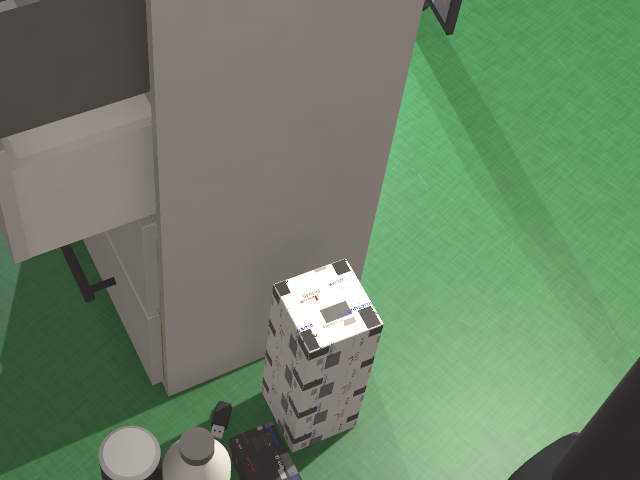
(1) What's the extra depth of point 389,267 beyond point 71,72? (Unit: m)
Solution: 0.529 metres
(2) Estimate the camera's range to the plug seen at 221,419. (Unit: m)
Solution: 1.137 metres
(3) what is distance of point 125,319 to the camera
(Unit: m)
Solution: 1.161 metres
